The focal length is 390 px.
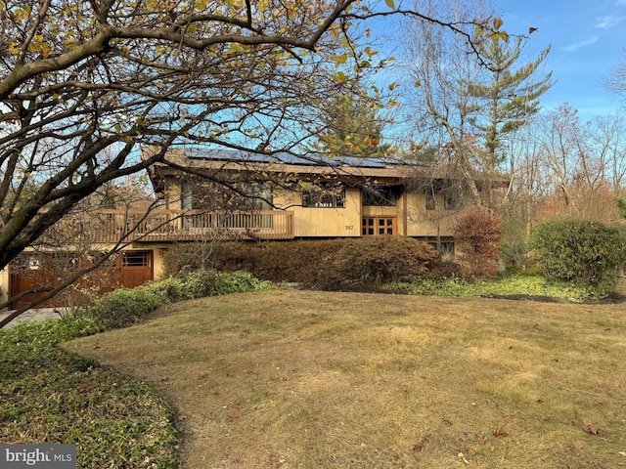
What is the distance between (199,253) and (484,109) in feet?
44.2

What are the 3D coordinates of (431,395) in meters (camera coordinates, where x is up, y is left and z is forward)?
(-1.68, -1.24, 4.09)

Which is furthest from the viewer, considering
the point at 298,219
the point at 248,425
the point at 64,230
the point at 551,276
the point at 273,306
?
the point at 298,219

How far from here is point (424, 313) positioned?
8141 millimetres

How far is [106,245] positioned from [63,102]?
8421 mm

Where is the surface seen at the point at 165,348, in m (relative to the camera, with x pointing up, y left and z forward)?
(-1.78, 2.30, 6.12)

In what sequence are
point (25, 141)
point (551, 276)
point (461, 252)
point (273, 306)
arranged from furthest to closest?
point (461, 252) → point (551, 276) → point (273, 306) → point (25, 141)

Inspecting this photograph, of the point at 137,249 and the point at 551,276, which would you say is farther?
the point at 137,249

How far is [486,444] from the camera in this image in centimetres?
317

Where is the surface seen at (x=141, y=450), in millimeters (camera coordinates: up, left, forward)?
(-1561, 1237, 2820)

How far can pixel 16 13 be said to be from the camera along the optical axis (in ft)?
9.33

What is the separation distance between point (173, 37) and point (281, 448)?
3.03m

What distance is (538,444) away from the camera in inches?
124

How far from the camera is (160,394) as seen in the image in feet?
14.0

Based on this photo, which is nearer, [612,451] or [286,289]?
[612,451]

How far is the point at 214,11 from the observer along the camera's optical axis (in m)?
3.65

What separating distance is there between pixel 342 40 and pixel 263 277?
12003mm

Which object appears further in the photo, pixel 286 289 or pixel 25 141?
pixel 286 289

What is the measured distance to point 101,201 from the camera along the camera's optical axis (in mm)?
5086

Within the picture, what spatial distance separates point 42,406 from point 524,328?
6.98 metres

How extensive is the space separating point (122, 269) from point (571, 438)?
551 inches

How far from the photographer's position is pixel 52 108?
3.76m

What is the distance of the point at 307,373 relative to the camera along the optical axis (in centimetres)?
477
